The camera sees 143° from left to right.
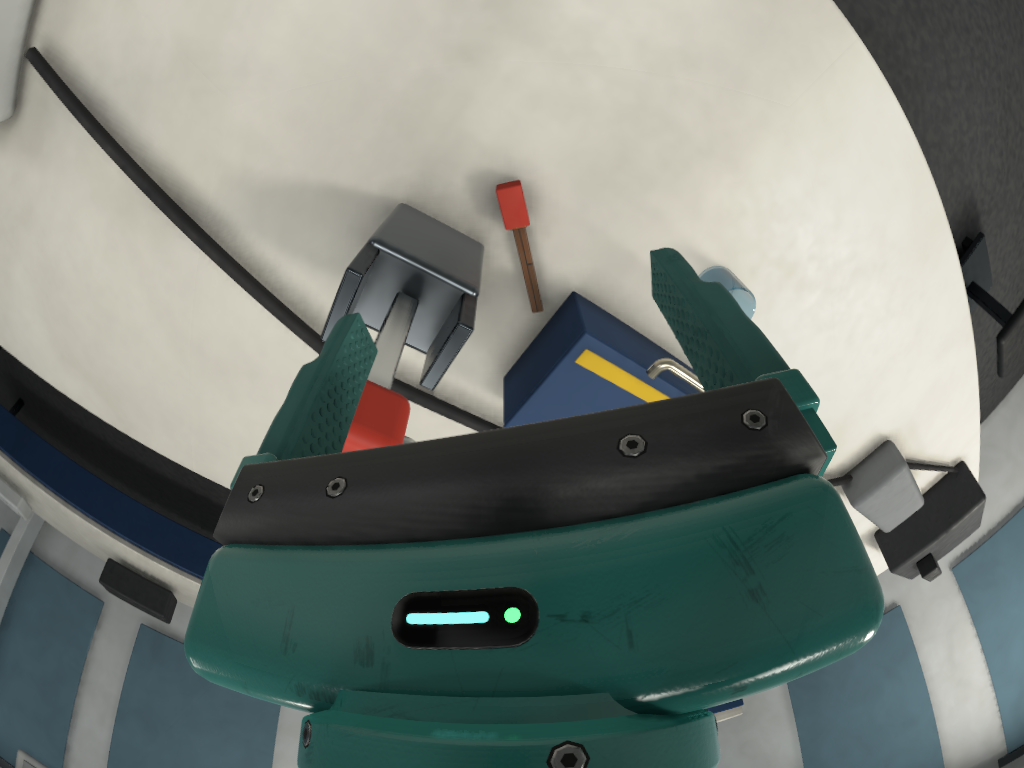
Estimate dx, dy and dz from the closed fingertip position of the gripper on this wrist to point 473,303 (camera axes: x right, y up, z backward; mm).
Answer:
(-30, 37, -193)

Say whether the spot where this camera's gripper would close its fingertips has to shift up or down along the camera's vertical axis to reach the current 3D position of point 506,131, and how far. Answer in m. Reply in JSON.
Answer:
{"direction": "up", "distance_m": 0.222}

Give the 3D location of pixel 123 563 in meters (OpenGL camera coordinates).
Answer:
(-2.499, -1.155, -1.609)

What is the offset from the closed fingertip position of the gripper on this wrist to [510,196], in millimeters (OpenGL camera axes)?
(1, 154, -226)

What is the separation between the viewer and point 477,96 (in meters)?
0.33

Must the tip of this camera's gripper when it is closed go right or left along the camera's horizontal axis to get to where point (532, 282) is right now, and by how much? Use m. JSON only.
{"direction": "right", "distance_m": 0.026}

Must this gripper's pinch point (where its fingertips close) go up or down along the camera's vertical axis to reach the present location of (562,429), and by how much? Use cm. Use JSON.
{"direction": "down", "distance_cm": 3.8}

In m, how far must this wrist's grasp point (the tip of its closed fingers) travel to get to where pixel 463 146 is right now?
0.31

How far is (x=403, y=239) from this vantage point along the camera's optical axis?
13.31 inches

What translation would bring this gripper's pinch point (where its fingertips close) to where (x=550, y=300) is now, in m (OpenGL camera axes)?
(0.050, 0.070, -0.339)

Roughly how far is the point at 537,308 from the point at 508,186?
0.15m

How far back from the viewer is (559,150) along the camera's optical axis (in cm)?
37.2

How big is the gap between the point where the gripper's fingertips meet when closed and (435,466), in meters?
0.10

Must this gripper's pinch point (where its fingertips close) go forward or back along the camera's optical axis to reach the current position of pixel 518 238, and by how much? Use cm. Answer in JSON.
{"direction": "forward", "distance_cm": 27.5}

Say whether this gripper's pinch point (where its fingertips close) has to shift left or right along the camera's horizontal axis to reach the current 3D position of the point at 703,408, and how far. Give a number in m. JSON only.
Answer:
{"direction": "right", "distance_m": 0.034}

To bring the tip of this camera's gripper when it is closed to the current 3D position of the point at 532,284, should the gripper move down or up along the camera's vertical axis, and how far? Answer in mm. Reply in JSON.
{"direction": "up", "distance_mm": 83}

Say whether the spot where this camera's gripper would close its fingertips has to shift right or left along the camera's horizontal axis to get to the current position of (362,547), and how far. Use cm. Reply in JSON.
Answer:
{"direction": "left", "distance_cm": 2.0}

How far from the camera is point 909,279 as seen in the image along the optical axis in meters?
0.44
